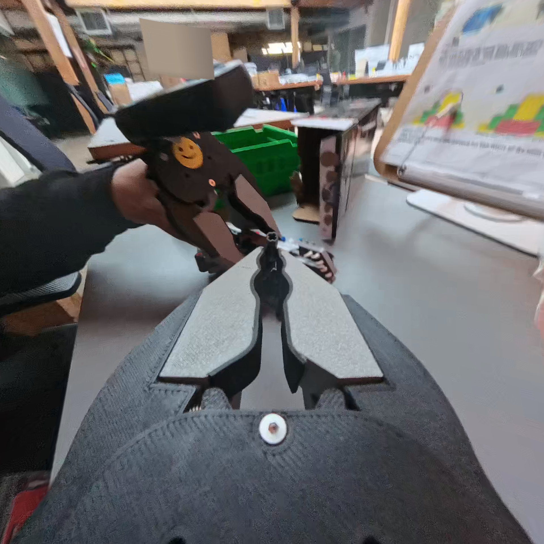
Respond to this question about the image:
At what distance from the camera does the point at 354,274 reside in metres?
0.29

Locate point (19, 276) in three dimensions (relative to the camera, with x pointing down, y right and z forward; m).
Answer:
(0.005, -0.287, 0.259)

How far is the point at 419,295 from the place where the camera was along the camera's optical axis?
0.831ft

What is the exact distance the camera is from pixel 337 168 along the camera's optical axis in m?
0.29

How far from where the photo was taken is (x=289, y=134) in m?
0.49

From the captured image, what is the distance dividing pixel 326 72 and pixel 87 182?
579.5 cm

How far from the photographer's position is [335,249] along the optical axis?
1.091ft

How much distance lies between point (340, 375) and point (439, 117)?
0.41m

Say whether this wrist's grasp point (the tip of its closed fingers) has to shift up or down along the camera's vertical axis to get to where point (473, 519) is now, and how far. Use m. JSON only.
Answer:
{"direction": "down", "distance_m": 0.056}

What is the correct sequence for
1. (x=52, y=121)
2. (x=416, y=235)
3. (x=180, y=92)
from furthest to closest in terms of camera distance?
(x=52, y=121), (x=416, y=235), (x=180, y=92)

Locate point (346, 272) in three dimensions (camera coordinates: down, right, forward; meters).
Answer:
(0.001, 0.095, 0.292)

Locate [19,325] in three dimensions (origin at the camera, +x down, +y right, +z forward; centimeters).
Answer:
(19.6, -91.4, 82.7)

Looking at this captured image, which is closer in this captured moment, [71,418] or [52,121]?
[71,418]

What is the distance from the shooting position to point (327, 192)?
310 mm

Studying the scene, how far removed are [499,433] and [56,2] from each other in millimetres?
7786

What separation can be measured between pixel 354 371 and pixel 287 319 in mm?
28

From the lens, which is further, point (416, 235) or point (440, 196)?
point (440, 196)

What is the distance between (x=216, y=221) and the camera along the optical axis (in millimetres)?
215

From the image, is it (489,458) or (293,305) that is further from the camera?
(489,458)

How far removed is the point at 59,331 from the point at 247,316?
376 millimetres

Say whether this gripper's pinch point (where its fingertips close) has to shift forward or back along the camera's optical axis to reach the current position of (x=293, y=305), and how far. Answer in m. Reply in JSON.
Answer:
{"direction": "back", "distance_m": 0.063}

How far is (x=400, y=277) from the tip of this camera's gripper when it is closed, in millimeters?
201

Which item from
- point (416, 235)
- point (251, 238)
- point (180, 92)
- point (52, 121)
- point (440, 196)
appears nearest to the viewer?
point (180, 92)

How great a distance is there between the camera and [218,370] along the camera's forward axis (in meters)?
0.07

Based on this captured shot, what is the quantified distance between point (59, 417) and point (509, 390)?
1.352 ft

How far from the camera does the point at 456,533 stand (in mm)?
37

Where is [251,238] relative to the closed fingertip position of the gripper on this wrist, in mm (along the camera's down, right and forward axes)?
(-25, -24, 114)
